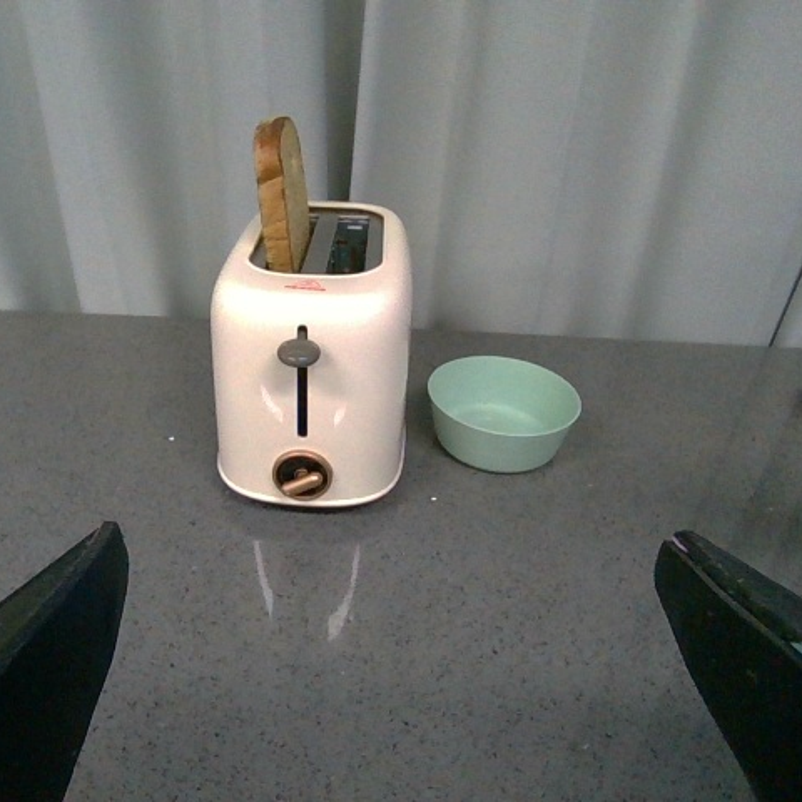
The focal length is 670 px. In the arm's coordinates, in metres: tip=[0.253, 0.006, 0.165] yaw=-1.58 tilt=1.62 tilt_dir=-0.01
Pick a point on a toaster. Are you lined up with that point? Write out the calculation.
Toaster: at (311, 343)
Spot straight below the gripper: below the picture
Gap right in the picture ≈ -0.015 m
Gap up in the picture ≈ 0.277 m
Picture right, in the arm's axes = (cos(yaw), sin(yaw)) = (cos(-1.58), sin(-1.58)) = (-0.009, -1.000)
Picture up, in the arm's axes = (-sin(yaw), cos(yaw)) = (1.000, -0.009)
Move = gap right × picture right + gap up × picture up = -0.015 × (-0.009, -1.000) + 0.277 × (1.000, -0.009) = (0.277, 0.013) m
Goal = tip + move = (0.253, 0.006) + (0.277, 0.013) = (0.530, 0.019) m
Distance to move = √(0.277² + 0.013²) = 0.277 m
Lined up (within 0.02 m)? 0.277 ≥ 0.02, so no
